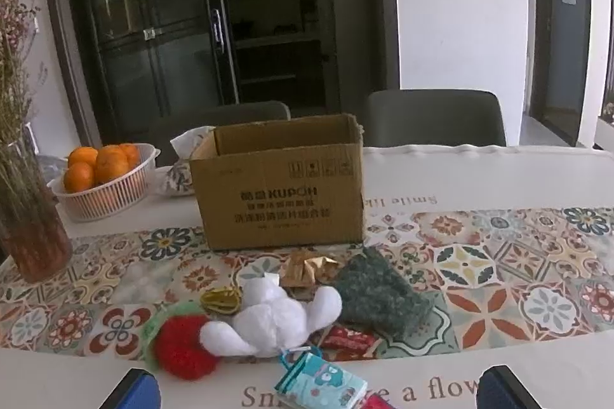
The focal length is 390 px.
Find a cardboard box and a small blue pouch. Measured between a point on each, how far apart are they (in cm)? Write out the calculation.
Cardboard box: at (270, 183), depth ≈ 50.9 cm
Small blue pouch: at (316, 387), depth ≈ 34.4 cm
Gap across the image ≈ 22.4 cm
Depth gap = 50.9 - 34.4 = 16.5 cm
Distance = sqrt(gap across the image^2 + depth gap^2) = sqrt(22.4^2 + 16.5^2) = 27.8 cm
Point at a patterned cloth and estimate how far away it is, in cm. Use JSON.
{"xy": [503, 277], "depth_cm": 48.0}
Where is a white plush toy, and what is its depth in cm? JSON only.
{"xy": [273, 324], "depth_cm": 38.8}
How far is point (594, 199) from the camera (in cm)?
62.2
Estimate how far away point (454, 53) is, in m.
1.423
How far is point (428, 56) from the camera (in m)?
1.440
